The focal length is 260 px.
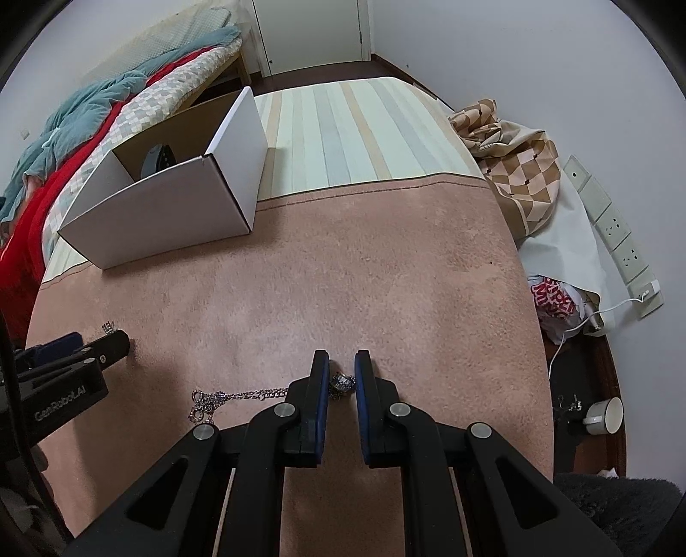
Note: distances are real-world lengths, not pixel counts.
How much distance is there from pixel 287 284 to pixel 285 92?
1.101 feet

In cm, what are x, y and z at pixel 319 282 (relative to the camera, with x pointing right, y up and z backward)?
(-1.3, 0.5, -15.6)

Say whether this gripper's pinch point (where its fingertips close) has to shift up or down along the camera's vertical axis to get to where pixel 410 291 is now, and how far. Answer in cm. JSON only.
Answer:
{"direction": "up", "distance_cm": 3.6}

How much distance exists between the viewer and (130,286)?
17.2 centimetres

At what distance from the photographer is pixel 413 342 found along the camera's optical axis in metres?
0.135

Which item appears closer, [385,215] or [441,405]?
[441,405]

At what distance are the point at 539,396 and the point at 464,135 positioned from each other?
2.093 ft

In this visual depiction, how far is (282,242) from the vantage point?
173 mm

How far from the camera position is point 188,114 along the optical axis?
0.582ft

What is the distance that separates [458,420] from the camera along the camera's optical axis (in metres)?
0.114

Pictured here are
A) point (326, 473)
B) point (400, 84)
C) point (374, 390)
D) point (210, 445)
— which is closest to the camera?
point (210, 445)

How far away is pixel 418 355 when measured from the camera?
132 millimetres

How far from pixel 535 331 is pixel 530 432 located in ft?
0.204

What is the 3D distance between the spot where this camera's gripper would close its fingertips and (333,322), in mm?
25

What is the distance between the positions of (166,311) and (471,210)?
233 millimetres

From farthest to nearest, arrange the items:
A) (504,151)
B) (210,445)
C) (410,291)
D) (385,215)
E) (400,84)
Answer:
(504,151), (400,84), (385,215), (410,291), (210,445)

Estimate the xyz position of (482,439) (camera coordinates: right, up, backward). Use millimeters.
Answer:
(39, -41, -57)

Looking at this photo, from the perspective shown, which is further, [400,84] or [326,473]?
[400,84]

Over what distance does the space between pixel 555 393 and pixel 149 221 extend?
78.5cm

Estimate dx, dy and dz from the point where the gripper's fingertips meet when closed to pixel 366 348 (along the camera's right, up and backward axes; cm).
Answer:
(1.2, 0.6, -0.7)

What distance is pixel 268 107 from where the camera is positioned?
0.288 m

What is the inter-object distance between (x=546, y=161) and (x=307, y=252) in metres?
0.662

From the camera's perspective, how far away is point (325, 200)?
0.188m

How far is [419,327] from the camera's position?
0.455ft

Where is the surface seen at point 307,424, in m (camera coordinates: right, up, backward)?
(-0.010, -0.039, -0.071)

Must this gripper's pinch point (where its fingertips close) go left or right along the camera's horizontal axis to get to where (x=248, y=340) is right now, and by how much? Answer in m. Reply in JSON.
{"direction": "left", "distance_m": 0.054}

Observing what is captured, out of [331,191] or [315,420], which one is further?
[331,191]
